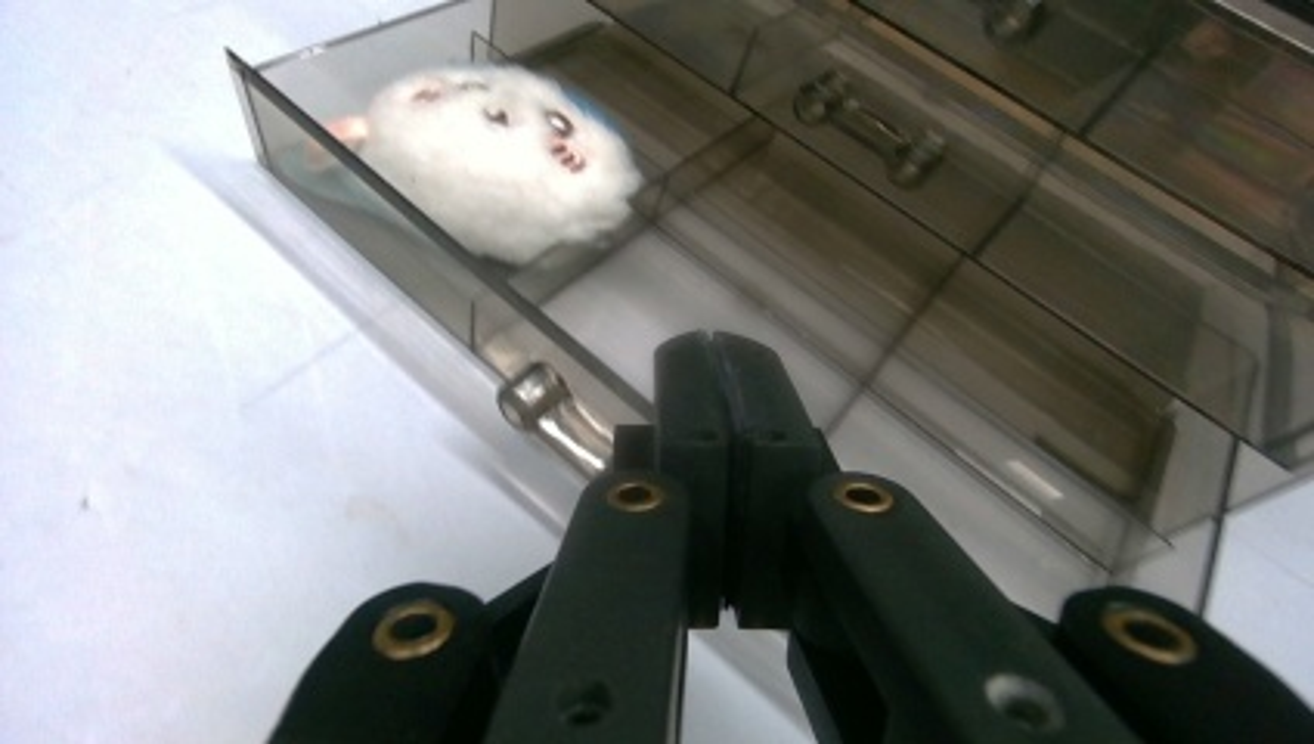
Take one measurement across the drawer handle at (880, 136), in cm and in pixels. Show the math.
Actual size ≈ 3.5 cm
Opposite edges: (800, 87), (932, 169)
Apparent size = √((932 - 800)² + (169 - 87)²) = 155 px
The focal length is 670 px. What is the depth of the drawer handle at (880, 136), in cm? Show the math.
Distance from the camera = focal length × actual size / apparent size = 670 × 3.5 / 155 = 15.1 cm
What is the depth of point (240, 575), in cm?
11.5
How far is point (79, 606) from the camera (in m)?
0.107
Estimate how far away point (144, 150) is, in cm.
16.1
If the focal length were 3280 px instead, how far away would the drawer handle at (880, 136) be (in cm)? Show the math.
Distance from the camera = focal length × actual size / apparent size = 3280 × 3.5 / 155 = 74.1 cm
